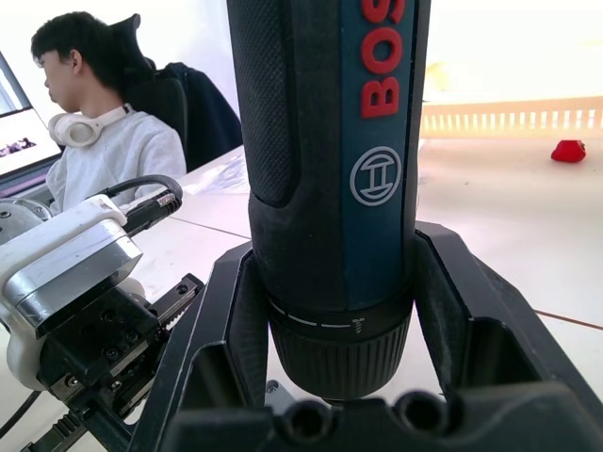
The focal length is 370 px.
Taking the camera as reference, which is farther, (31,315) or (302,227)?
(31,315)

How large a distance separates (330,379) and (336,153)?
58mm

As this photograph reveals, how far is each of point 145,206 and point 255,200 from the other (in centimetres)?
9.4

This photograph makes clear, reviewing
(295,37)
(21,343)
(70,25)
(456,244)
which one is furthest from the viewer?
(70,25)

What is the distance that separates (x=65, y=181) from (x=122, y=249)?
1.099 meters

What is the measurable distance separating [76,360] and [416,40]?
16.0 cm

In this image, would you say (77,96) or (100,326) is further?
(77,96)

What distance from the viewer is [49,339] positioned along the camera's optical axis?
0.470 ft

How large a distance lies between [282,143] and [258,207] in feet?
0.050

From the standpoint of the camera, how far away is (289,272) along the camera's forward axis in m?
0.074

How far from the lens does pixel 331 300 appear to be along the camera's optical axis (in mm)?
75

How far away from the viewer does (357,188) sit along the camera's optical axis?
6.4cm

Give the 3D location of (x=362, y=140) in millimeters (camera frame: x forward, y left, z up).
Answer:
(61, -10, 14)

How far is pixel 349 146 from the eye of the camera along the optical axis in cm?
6.1

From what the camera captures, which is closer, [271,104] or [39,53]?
[271,104]

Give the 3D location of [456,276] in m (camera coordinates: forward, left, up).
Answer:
(0.067, -0.028, -0.009)

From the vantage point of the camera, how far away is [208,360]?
61mm

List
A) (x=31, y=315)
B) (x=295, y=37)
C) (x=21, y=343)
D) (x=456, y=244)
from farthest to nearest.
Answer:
1. (x=21, y=343)
2. (x=31, y=315)
3. (x=456, y=244)
4. (x=295, y=37)

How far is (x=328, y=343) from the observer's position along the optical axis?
8.1 centimetres

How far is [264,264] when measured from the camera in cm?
7.9

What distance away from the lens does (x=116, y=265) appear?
124 millimetres

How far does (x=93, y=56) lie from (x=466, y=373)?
108.2 centimetres

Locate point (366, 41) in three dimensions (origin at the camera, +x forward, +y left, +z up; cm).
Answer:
(5.7, -1.0, 2.8)
